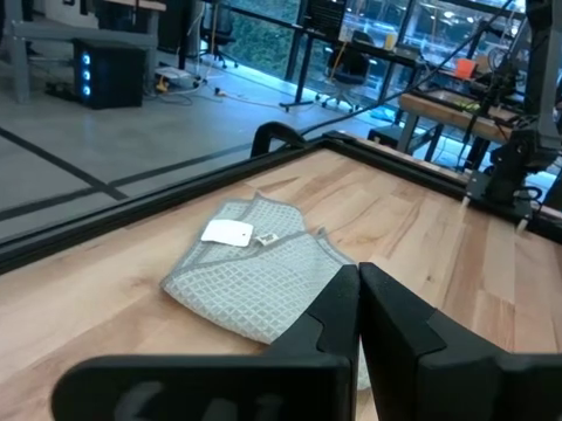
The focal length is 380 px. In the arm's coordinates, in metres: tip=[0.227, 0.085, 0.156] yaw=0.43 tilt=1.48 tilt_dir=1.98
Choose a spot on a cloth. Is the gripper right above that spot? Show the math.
Cloth: pixel (251, 285)
Spot straight below the gripper: below the image
Error right in the image ~ -0.035 m
Error up in the image ~ 0.176 m
Image right, in the arm's axes = (cos(yaw), sin(yaw)) = (cos(0.43), sin(0.43)) = (0.909, 0.417)
Image up, in the arm's axes = (-sin(yaw), cos(yaw)) = (-0.417, 0.909)
Move = error right * image right + error up * image up = -0.035 * (0.909, 0.417) + 0.176 * (-0.417, 0.909) = (-0.105, 0.145) m
New position = tip + move = (0.227, 0.085) + (-0.105, 0.145) = (0.122, 0.230) m
Length of the move = sqrt((-0.105)**2 + 0.145**2) = 0.179 m
Lined up (within 0.02 m)? 0.179 >= 0.02, so no
